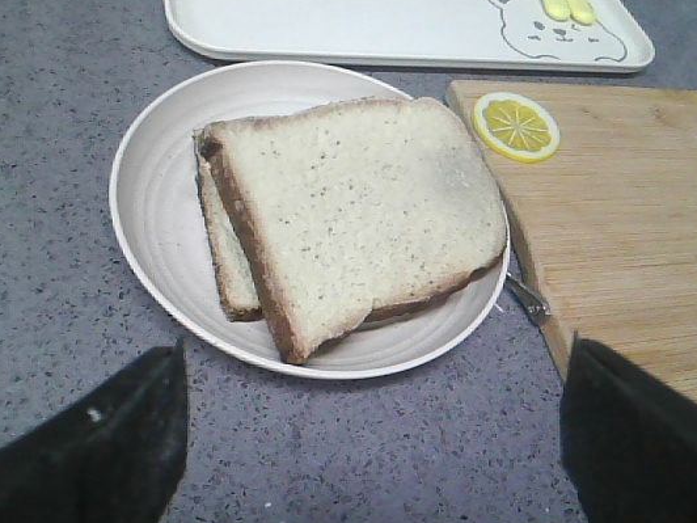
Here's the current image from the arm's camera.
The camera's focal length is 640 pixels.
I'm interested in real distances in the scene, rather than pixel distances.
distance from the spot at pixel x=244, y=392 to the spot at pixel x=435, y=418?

3.4 in

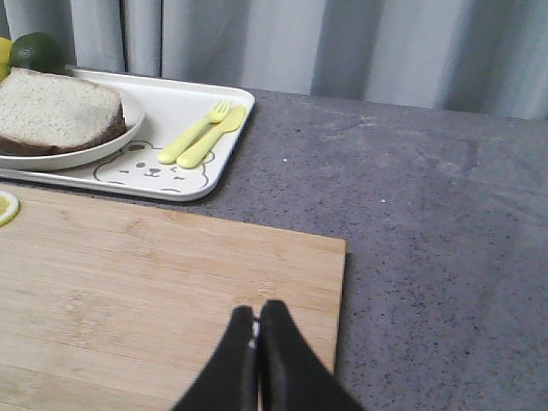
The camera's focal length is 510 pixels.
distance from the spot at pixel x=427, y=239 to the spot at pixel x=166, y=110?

14.0 in

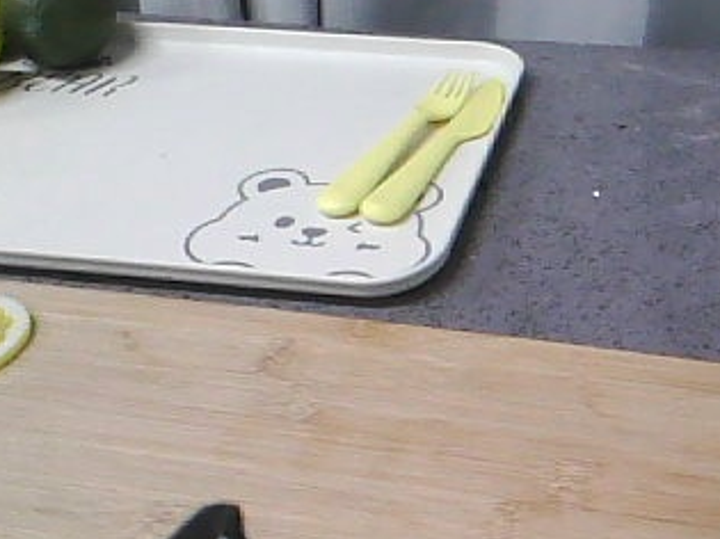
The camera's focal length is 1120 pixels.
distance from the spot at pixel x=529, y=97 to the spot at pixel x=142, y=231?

9.4 in

